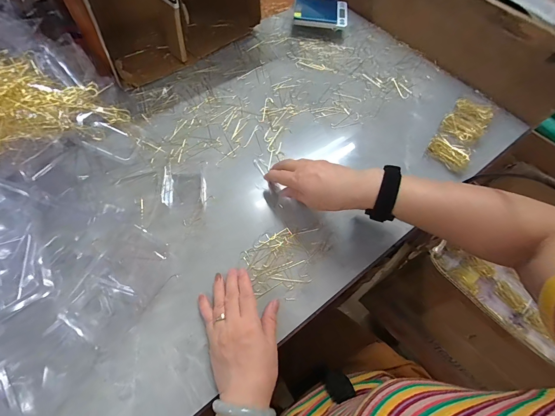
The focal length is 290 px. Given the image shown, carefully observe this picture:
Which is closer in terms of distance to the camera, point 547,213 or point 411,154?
point 547,213

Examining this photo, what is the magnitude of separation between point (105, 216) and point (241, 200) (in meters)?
0.209

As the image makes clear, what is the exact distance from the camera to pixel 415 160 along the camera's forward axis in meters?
0.527

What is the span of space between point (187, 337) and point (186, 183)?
233 mm

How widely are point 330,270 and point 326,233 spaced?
0.186ft

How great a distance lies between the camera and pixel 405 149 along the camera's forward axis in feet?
1.765

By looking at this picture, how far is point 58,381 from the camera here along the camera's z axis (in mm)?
338

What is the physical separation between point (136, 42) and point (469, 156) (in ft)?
2.475

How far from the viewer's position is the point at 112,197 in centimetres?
46.0

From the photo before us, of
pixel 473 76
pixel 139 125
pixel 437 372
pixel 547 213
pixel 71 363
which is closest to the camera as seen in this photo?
pixel 547 213

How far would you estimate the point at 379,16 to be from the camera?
0.778 meters

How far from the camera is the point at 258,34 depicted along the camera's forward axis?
71.0 cm

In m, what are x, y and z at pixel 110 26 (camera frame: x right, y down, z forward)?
(-0.385, -0.419, 0.670)

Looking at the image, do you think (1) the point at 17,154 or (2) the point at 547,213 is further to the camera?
(1) the point at 17,154

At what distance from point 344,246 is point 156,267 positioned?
0.274m

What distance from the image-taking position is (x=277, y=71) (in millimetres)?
639

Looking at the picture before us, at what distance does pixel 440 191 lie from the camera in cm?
33.5

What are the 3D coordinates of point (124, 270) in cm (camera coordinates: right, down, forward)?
(-21.3, 8.7, 40.5)

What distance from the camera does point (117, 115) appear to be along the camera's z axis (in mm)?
452

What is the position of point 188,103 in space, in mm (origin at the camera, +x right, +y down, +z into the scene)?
(-176, -208, 576)

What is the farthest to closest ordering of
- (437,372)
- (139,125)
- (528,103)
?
(437,372)
(528,103)
(139,125)

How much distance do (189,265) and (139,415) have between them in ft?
0.585

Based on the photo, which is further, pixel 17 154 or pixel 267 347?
pixel 17 154
